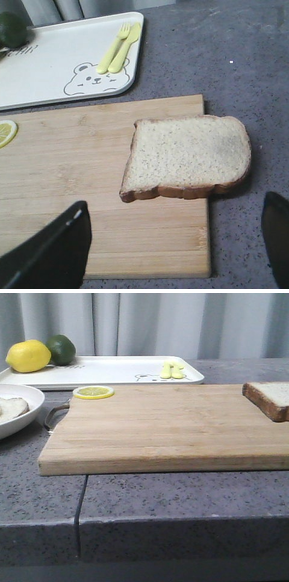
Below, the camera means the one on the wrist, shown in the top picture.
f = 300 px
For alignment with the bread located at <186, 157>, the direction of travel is right.
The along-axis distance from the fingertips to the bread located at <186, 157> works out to twenty centimetres.
